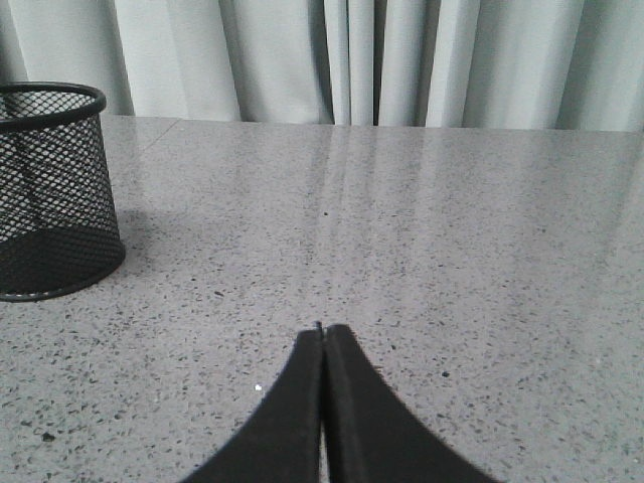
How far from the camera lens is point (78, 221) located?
26.2 centimetres

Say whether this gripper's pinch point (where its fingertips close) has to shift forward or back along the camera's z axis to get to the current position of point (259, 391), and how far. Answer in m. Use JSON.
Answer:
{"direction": "forward", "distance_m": 0.091}

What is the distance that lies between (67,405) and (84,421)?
1.3cm

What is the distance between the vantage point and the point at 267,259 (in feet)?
1.004

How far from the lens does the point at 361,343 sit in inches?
9.34

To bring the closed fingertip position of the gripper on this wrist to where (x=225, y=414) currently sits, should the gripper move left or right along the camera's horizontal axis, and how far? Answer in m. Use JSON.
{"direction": "left", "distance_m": 0.040}

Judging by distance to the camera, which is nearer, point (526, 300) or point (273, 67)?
point (526, 300)

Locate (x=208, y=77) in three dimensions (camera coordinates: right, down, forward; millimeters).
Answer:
(-137, -180, 580)

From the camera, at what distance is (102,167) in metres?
0.271

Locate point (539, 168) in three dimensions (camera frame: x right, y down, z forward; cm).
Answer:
(20.1, -5.9, 46.6)

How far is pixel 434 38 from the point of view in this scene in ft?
1.890

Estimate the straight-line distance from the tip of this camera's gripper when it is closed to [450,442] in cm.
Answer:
9.8

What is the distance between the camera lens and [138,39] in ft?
1.855

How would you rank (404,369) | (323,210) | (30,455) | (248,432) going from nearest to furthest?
1. (248,432)
2. (30,455)
3. (404,369)
4. (323,210)

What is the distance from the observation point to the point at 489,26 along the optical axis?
1.885 ft

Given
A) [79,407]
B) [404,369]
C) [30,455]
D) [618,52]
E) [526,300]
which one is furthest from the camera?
[618,52]

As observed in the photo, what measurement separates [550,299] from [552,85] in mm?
388

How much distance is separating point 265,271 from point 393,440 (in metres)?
0.229

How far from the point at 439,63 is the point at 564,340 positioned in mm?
413

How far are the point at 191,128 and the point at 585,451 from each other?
19.12 inches

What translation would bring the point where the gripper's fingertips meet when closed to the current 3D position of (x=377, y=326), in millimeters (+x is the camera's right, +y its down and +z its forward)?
(26, 16, 132)

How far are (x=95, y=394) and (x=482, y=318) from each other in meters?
0.185

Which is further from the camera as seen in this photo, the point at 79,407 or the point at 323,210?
the point at 323,210

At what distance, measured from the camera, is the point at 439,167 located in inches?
18.34

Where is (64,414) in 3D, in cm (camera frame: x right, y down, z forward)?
(-10.2, 7.2, 19.5)

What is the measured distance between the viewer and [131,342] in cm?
23.4

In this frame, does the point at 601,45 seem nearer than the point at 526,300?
No
